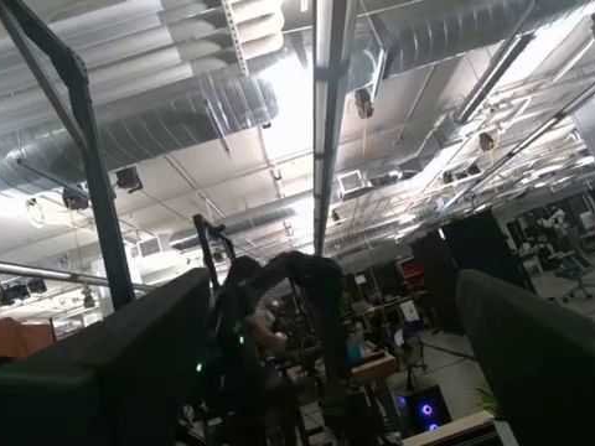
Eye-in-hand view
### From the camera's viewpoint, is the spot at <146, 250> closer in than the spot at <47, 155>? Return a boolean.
False

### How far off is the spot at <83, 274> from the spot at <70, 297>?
Measured point to point, the spot at <70, 297> and the spot at <83, 274> are 0.54 m apart.

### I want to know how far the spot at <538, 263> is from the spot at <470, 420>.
The 3D distance between the spot at <538, 263> and the spot at <470, 420> comes to 5.05 m.

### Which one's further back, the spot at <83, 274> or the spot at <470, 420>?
Of the spot at <83, 274> and the spot at <470, 420>, the one with the larger depth is the spot at <83, 274>.

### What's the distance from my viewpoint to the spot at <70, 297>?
Relative to the camera, the spot at <70, 297> sits at a depth of 5.00 m.

